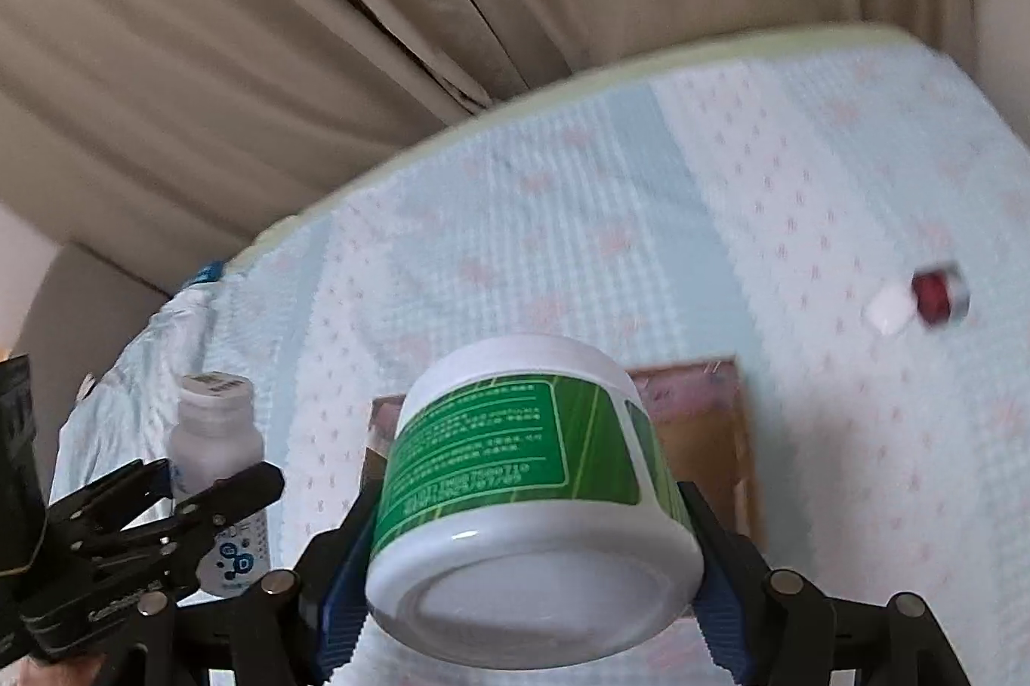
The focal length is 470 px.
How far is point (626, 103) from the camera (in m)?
0.549
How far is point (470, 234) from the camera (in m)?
0.576
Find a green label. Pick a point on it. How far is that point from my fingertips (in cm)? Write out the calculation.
Where the fingertips would meet: at (534, 497), depth ≈ 12.9 cm
Green label: at (516, 438), depth ≈ 8.3 cm
Ahead = object depth - fingertip depth = 8.3 - 12.9 = -4.6 cm
Right of the fingertips ≈ -0.4 cm
Down from the fingertips ≈ -2.4 cm
Distance = √(ahead² + right² + down²) = √((-4.6)² + (-0.4)² + (-2.4)²) = 5.2 cm
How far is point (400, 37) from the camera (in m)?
0.561
